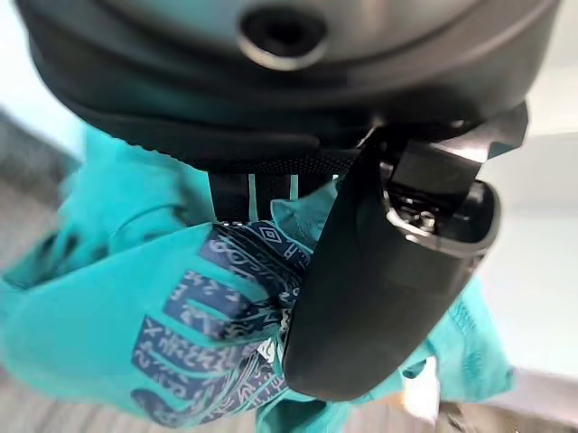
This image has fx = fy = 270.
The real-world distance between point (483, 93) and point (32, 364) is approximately 7.2 inches.
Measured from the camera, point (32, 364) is 4.5 inches away.
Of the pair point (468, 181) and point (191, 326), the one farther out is point (191, 326).
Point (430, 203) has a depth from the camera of 2.4 inches.
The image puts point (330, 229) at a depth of 2.6 inches.
